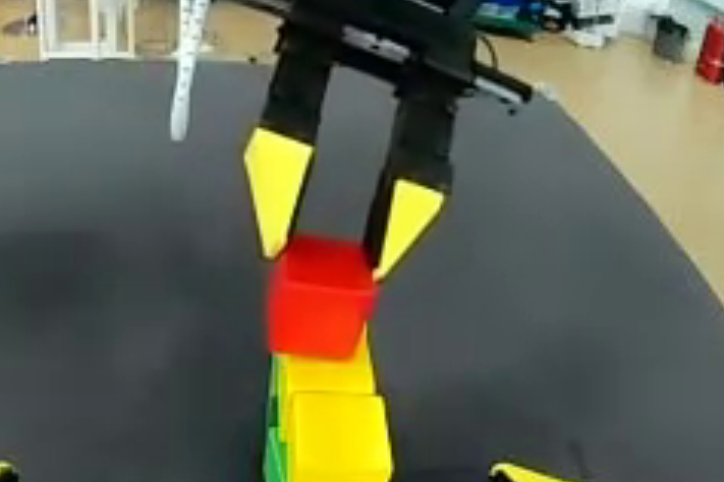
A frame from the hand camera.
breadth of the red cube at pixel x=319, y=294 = 3.4 centimetres.
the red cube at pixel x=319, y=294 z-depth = 20.8 centimetres.
